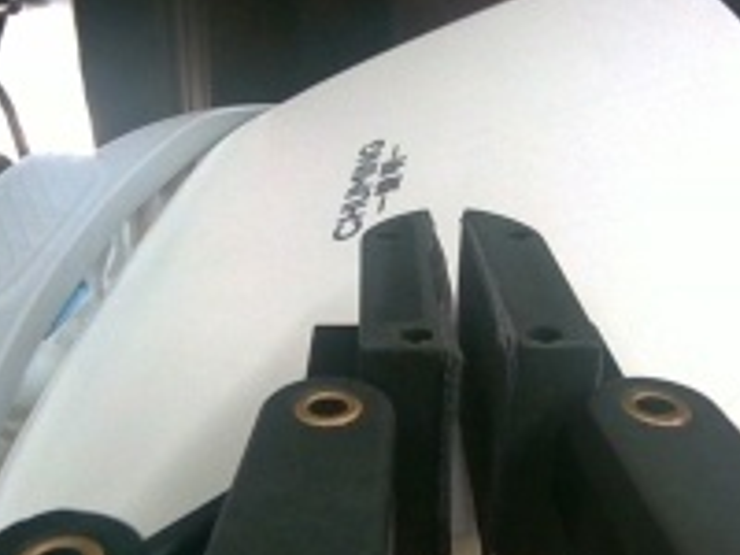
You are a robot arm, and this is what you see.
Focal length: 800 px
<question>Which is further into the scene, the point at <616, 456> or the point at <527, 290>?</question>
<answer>point at <527, 290></answer>
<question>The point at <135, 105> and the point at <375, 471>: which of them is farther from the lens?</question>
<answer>point at <135, 105></answer>
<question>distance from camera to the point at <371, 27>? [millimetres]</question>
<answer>1342</answer>
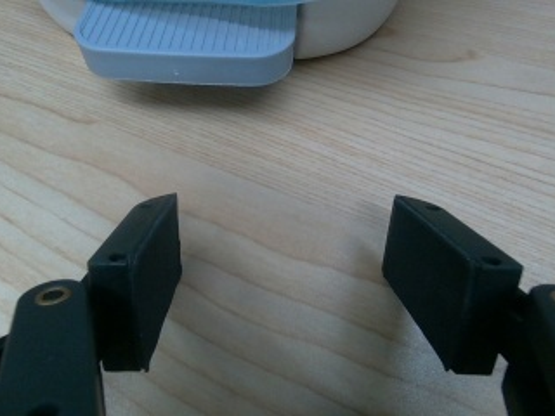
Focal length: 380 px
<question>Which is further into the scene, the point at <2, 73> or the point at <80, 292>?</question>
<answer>point at <2, 73></answer>
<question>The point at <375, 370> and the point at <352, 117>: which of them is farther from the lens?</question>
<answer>point at <352, 117></answer>
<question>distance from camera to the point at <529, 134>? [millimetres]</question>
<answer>142</answer>
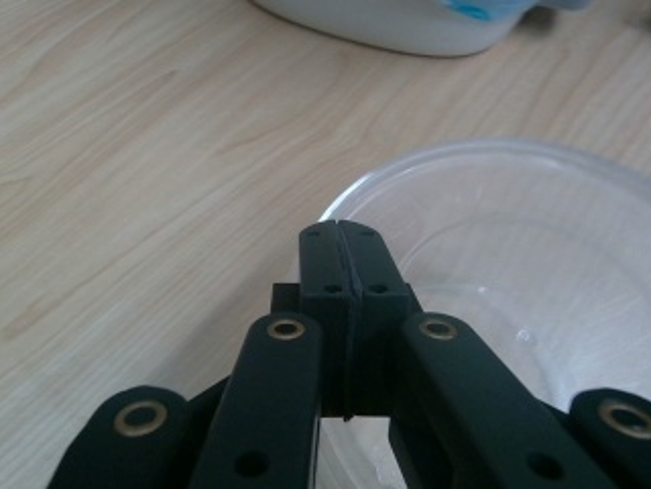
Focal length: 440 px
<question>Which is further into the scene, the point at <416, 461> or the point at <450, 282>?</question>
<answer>point at <450, 282></answer>
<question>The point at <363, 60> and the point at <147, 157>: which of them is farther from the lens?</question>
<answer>point at <363, 60></answer>
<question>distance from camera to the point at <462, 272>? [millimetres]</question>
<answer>185</answer>
